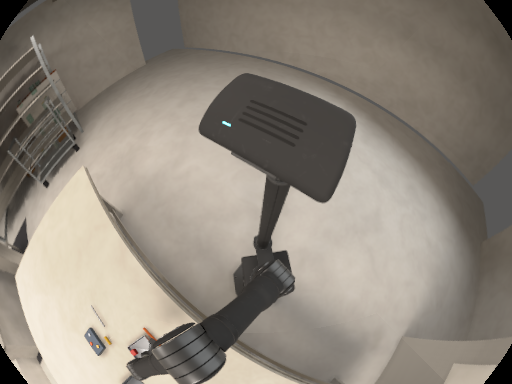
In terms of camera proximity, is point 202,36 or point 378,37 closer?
point 378,37

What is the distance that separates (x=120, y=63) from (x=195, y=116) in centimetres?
469.4

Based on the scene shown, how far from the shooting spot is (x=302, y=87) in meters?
3.186

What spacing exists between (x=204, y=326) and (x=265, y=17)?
544.9cm

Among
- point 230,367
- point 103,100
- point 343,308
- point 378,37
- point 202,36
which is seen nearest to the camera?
point 230,367

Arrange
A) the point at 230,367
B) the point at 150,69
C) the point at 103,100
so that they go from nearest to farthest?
the point at 230,367
the point at 103,100
the point at 150,69

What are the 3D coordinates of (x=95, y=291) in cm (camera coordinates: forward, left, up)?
(65.3, 97.4, -60.4)

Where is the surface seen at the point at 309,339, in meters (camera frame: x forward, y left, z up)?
(1.183, -0.482, -1.330)

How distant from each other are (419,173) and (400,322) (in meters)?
2.411

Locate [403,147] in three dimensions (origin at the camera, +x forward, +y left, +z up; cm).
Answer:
(248.7, -275.8, 83.2)

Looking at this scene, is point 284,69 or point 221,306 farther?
point 284,69

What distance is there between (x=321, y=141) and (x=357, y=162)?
8.145 feet

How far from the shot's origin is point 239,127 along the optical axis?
18.2cm

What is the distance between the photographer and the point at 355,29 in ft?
7.249

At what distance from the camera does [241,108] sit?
0.181 m

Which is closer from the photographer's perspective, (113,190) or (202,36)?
(113,190)

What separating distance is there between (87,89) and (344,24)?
7169 millimetres

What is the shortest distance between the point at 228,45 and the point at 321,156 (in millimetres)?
6252

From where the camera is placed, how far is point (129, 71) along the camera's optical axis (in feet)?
13.333

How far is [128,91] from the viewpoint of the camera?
3.311 m

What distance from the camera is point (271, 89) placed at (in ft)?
0.573

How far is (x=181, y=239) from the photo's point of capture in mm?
1634

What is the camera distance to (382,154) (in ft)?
7.648
